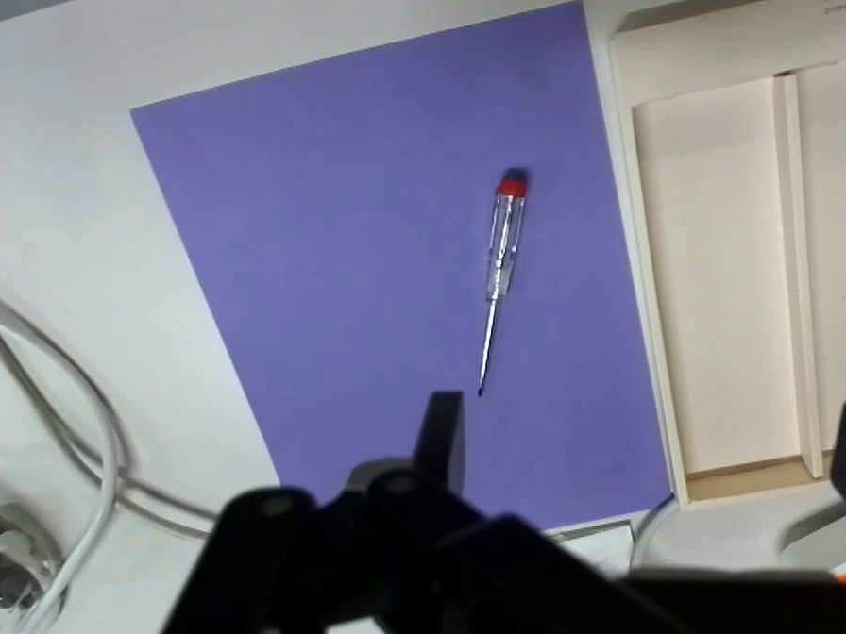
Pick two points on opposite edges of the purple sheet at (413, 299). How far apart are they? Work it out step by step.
True size ≈ 25.7 cm
Edges: (226, 343), (625, 251)
Size in pixels = √((625 − 226)² + (343 − 251)²) = 409 px
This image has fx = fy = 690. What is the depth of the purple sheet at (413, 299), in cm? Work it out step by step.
Distance from the camera = focal length × true size / size in pixels = 690 × 25.7 / 409 = 43.4 cm
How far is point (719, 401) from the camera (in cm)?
44.9
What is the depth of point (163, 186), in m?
0.405
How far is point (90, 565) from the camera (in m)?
0.499
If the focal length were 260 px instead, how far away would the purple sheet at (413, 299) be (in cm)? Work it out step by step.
Distance from the camera = focal length × true size / size in pixels = 260 × 25.7 / 409 = 16.3 cm
